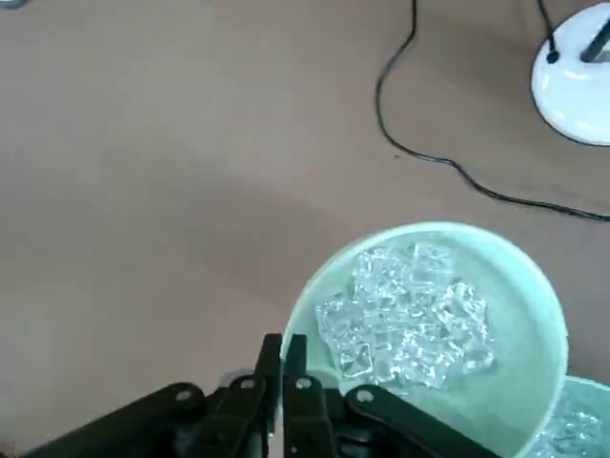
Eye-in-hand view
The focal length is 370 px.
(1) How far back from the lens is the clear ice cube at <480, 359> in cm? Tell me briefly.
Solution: Maybe 17.3 centimetres.
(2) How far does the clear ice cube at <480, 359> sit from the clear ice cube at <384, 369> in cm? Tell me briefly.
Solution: About 4.5 centimetres.
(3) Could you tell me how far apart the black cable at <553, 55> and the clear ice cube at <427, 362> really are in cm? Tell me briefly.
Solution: Around 35.7 centimetres, point to point.
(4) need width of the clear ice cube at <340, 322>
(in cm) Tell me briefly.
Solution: Approximately 2.2 centimetres.
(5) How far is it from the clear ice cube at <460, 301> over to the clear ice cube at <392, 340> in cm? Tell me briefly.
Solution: Estimated: 3.7 centimetres.
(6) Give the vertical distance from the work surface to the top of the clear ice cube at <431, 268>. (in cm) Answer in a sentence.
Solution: It reaches 25.0 centimetres.
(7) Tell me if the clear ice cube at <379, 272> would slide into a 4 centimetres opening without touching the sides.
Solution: Yes.
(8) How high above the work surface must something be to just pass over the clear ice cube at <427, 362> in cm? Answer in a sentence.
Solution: Its top is 24.0 centimetres up.
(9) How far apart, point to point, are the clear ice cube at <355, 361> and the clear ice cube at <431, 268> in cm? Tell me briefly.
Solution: roughly 5.7 centimetres
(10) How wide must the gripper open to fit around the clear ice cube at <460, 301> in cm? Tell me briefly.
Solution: About 2.2 centimetres, judging by the image.
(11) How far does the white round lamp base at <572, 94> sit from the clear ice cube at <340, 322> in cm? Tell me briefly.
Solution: Best guess: 35.7 centimetres.
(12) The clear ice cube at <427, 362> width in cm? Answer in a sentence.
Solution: It's about 2.5 centimetres across.
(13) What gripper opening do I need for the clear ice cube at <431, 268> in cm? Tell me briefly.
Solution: About 2.0 centimetres, judging by the image.
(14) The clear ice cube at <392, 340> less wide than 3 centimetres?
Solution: Yes.
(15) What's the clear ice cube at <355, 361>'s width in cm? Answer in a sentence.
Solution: I'd put it at 1.6 centimetres.
